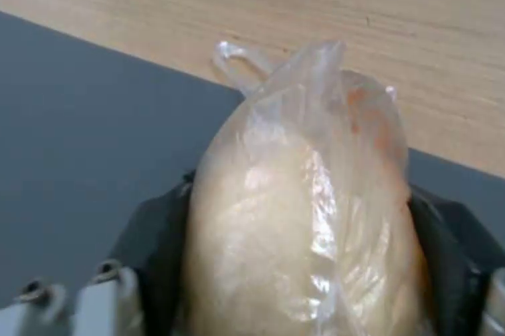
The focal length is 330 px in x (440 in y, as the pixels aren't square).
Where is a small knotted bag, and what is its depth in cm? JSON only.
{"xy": [301, 236], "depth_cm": 8.9}
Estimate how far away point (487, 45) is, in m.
0.250
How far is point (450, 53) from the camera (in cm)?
23.9
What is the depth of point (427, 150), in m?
0.171
